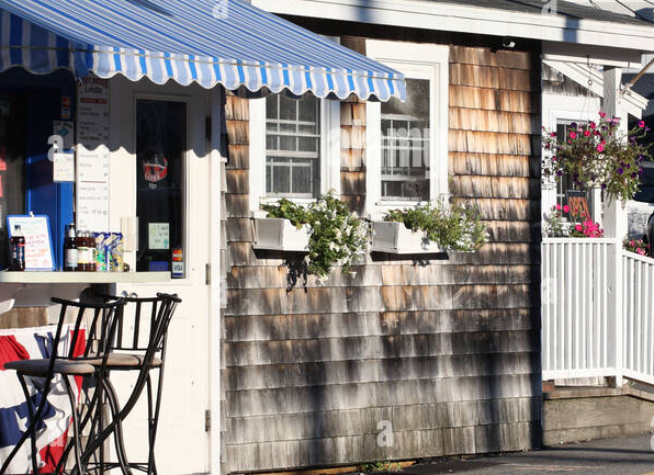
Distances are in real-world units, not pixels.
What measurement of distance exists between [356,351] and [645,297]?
3026mm

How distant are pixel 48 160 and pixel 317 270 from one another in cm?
227

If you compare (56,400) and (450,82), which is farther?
(450,82)

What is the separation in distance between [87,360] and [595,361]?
568 cm

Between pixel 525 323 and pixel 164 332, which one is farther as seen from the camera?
pixel 525 323

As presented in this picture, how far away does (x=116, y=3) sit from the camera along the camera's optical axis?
10.2 metres

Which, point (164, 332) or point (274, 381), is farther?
point (274, 381)

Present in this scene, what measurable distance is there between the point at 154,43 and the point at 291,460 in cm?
358

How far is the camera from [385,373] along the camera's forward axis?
41.1 ft

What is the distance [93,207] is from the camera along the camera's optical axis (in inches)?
418

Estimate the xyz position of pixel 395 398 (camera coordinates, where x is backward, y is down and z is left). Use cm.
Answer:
(-1260, 116, -49)

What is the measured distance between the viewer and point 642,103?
2891cm

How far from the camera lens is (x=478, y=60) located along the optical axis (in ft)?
43.3

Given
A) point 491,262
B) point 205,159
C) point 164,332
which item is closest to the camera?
point 164,332

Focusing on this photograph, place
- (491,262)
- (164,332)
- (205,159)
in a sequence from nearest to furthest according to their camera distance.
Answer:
(164,332) < (205,159) < (491,262)

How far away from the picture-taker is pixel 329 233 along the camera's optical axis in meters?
11.9

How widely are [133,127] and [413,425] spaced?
3.29 meters

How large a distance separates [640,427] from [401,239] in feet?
10.2

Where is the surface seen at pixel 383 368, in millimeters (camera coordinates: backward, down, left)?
(-12531, 935, -406)

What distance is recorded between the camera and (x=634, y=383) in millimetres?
14434

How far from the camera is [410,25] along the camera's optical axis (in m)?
12.3

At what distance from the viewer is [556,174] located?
1470 cm

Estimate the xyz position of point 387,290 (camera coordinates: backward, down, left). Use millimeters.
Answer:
(-12542, 378, -438)
